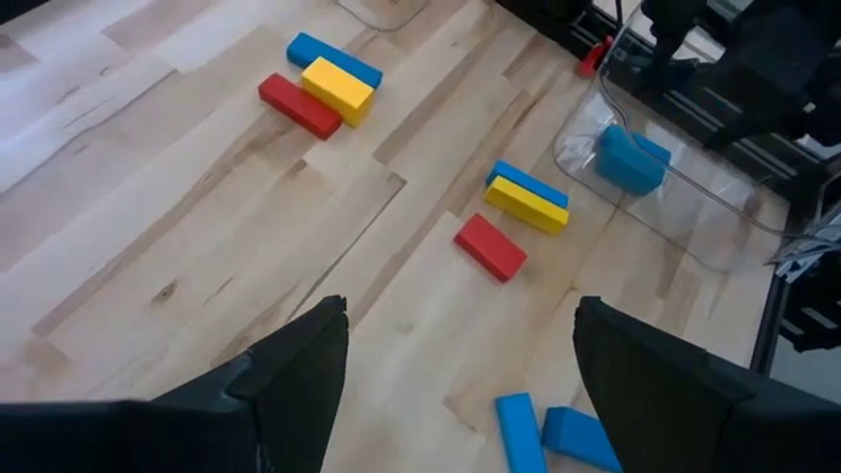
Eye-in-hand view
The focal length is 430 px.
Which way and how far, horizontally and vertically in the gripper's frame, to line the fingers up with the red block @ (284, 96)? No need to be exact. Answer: 0.14 m left and 0.05 m up
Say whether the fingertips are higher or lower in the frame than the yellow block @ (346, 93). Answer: lower
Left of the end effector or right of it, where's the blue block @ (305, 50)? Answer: left
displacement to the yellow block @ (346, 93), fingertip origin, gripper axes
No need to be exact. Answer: 0.08 m left, 0.05 m up and 0.31 m forward
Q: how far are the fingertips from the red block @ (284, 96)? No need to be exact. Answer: 0.34 m
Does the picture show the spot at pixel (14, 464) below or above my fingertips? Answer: below
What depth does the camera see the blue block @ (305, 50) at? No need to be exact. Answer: 0.41 m
